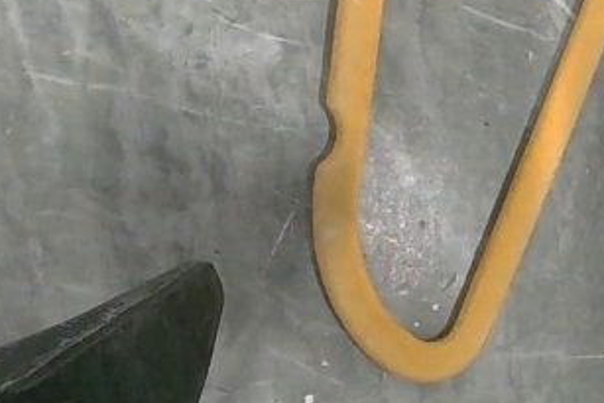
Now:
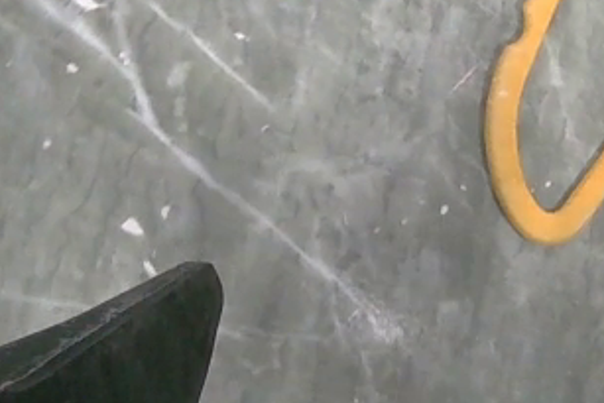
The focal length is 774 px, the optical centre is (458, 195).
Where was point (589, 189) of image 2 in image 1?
[490, 291]
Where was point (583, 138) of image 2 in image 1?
[465, 231]
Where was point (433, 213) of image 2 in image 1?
out of view
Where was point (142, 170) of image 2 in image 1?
out of view
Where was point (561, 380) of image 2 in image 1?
out of view
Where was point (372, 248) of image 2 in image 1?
out of view
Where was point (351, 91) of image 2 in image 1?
hidden
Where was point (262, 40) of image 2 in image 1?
out of view
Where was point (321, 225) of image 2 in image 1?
out of view
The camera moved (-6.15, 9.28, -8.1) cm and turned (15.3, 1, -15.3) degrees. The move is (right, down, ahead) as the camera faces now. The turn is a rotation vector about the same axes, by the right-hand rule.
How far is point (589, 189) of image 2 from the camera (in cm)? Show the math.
In image 1: (490, 291)
Lens distortion: small
Corrected for the turn = (490, 291) rotated by (-15.3, -1, 15.3) degrees = (421, 515)
Disparity in y = 515 - 189 = 326 px
Pixels from centre = 515 - 195 = 320 px
Depth = (focal length * move down - pixels from centre * move ahead) / disparity = (774 * 9.28 - 320 * (-8.1)) / 326 = (7182.72 - (-2592)) / 326 = 9774.72 / 326 = 30.0 cm
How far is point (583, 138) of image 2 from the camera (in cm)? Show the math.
In image 1: (465, 231)
Lens distortion: small
Corrected for the turn = (465, 231) rotated by (-15.3, -1, 15.3) degrees = (413, 442)
Disparity in y = 442 - 138 = 304 px
Pixels from centre = 442 - 195 = 247 px
Depth = (focal length * move down - pixels from centre * move ahead) / disparity = (774 * 9.28 - 247 * (-8.1)) / 304 = (7182.72 - (-2000.7)) / 304 = 9183.42 / 304 = 30.2 cm
